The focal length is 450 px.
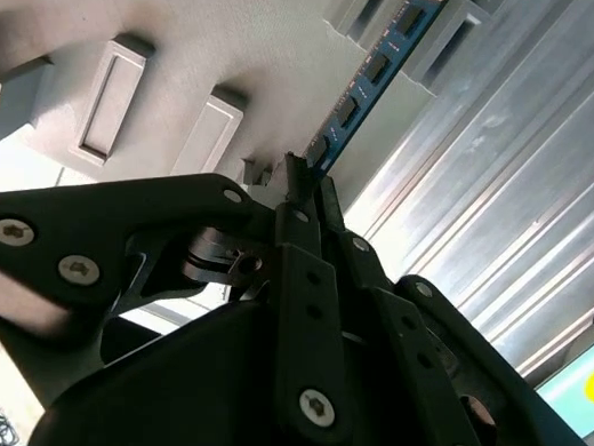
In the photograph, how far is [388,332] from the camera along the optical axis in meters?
0.09

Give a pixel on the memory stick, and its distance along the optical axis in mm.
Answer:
(374, 69), 154 mm

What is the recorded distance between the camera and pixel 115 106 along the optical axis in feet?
0.66

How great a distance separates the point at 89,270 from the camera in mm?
75

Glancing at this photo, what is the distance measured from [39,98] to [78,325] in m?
0.17

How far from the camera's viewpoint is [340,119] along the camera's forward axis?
16.1 centimetres

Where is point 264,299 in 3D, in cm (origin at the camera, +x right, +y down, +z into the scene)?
(-0.7, 1.6, 9.7)

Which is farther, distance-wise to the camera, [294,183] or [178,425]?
[294,183]

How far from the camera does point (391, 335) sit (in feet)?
0.30

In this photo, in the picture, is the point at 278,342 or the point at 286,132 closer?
the point at 278,342

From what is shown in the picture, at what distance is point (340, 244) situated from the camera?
129 mm

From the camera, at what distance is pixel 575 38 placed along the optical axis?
208 mm

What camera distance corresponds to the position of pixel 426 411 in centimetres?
7.5

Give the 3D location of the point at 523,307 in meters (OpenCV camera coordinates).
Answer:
(0.142, 0.053, 0.291)

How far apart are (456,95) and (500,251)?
100 millimetres

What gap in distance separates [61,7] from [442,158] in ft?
0.63

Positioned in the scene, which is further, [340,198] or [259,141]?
[340,198]

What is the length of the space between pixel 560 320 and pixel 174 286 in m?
0.28
